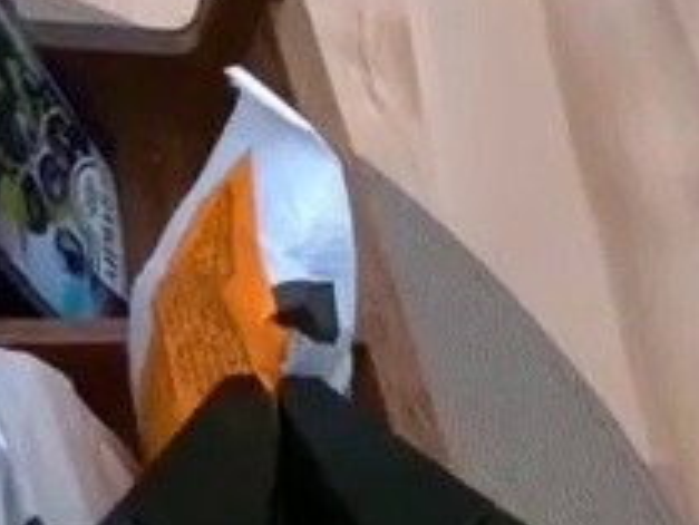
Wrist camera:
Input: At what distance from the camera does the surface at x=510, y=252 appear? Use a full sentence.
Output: In this image, the depth of the surface at x=510, y=252 is roughly 0.260 metres.
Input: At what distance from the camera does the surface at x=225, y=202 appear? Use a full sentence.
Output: In this image, the depth of the surface at x=225, y=202 is roughly 0.120 metres.
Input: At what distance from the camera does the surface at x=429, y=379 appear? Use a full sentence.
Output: In this image, the depth of the surface at x=429, y=379 is roughly 0.228 metres.
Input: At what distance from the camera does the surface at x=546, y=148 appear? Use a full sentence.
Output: In this image, the depth of the surface at x=546, y=148 is roughly 0.288 metres.
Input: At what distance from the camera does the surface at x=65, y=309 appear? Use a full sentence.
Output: In this image, the depth of the surface at x=65, y=309 is roughly 0.161 metres.
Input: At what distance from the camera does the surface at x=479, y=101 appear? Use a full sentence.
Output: In this image, the depth of the surface at x=479, y=101 is roughly 0.290 metres.
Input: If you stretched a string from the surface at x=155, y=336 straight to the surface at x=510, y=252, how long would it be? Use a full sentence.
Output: Measured in 3D, the distance from the surface at x=155, y=336 to the surface at x=510, y=252 is 0.145 metres.
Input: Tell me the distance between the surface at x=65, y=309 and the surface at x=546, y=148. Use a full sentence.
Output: A straight line from the surface at x=65, y=309 to the surface at x=546, y=148 would be 0.161 metres long.
